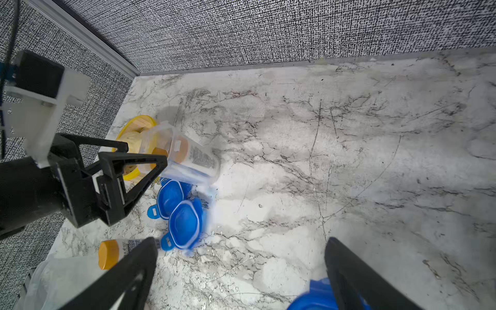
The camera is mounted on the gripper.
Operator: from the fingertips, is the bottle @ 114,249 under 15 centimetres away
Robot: Nope.
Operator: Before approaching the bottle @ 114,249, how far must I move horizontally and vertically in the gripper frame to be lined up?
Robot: Left by 20.9 centimetres, down by 17.3 centimetres.
